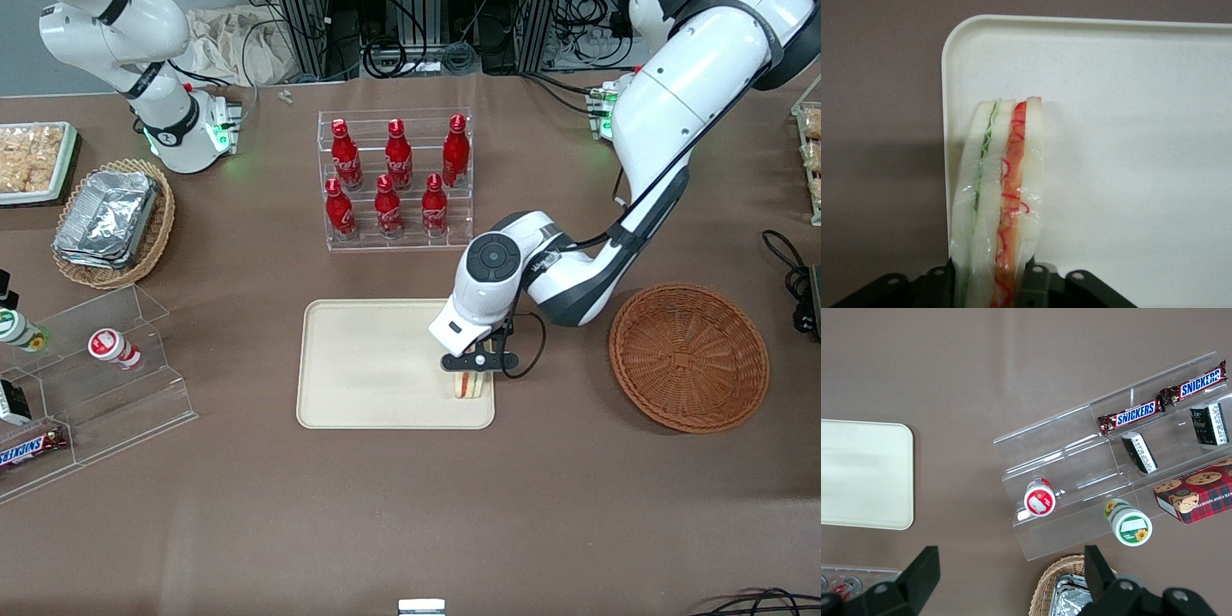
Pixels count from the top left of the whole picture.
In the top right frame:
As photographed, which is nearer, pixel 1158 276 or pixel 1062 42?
pixel 1062 42

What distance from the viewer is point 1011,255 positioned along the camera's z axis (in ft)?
0.383

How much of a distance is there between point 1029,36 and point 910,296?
0.186m

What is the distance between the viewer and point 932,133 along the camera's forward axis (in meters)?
0.202

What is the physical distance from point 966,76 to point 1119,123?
5.13 inches

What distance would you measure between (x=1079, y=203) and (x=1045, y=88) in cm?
10.1

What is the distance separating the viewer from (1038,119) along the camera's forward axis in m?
0.165

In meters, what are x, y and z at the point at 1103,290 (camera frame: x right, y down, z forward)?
(0.030, 0.054, 0.101)

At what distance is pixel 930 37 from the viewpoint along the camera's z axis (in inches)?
7.56

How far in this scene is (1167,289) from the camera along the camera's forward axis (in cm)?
23.0

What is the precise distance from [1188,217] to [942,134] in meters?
0.227

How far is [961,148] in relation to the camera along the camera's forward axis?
0.204 meters

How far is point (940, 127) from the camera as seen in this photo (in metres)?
0.203

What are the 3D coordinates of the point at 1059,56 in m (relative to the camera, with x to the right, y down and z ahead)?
(0.025, -0.080, 0.198)

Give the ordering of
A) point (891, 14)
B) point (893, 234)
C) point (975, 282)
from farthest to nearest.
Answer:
1. point (893, 234)
2. point (891, 14)
3. point (975, 282)

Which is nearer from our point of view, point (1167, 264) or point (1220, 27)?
point (1220, 27)

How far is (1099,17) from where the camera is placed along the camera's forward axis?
197 mm
